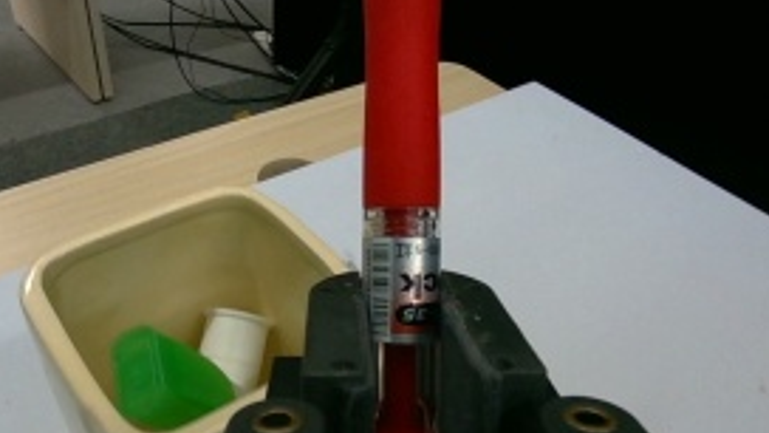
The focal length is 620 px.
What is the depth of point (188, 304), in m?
0.228
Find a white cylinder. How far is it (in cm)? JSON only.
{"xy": [236, 346], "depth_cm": 21.8}
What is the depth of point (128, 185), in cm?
41.4
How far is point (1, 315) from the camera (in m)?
0.301
